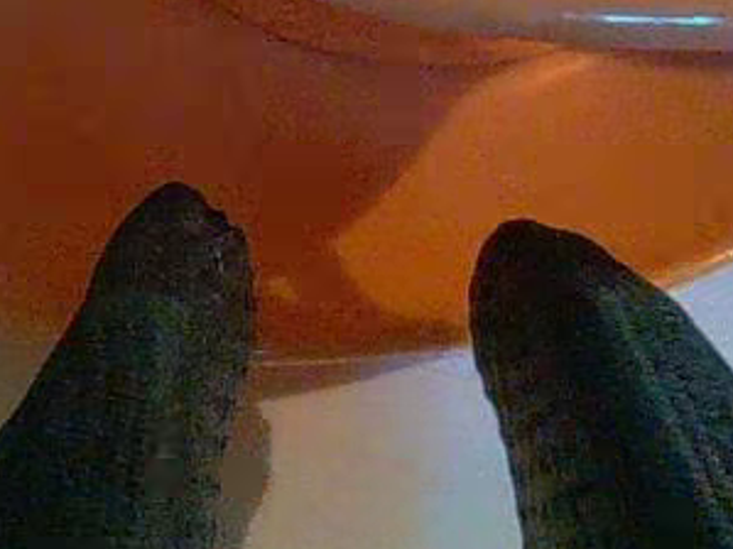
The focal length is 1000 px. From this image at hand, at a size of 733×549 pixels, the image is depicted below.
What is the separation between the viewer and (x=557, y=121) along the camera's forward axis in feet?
0.48

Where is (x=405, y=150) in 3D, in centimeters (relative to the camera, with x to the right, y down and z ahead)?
(0.5, -1.8, 14.1)

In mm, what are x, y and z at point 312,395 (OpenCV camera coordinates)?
(-7, 15, 122)

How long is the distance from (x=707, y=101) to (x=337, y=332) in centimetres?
6.5

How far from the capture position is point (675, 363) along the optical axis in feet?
0.25

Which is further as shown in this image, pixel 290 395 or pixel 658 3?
pixel 290 395

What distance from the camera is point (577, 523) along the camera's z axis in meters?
0.07

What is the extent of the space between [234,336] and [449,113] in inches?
2.60

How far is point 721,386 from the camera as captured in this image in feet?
0.25

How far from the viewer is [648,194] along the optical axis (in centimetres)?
13.6

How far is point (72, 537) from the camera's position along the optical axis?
61 mm

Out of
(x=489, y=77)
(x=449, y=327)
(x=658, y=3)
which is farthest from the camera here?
(x=489, y=77)

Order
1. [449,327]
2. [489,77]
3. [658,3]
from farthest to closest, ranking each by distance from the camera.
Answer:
1. [489,77]
2. [449,327]
3. [658,3]

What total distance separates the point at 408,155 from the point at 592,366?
69 mm

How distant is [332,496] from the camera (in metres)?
0.12

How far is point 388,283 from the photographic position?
0.404 ft

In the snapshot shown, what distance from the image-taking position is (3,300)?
0.11 meters

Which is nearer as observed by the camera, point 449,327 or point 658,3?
point 658,3

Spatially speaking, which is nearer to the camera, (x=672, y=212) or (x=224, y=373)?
(x=224, y=373)

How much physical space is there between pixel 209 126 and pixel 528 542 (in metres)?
0.07

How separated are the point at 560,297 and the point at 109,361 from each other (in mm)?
37

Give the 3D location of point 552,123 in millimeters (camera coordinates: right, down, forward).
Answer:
(27, -22, 145)
